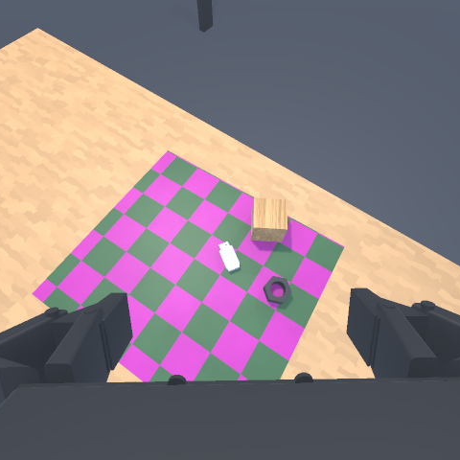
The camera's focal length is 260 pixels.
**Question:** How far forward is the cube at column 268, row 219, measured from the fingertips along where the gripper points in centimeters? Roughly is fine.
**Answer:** 24

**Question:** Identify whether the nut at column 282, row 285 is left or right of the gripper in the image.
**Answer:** right

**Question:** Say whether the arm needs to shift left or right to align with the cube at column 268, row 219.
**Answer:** right

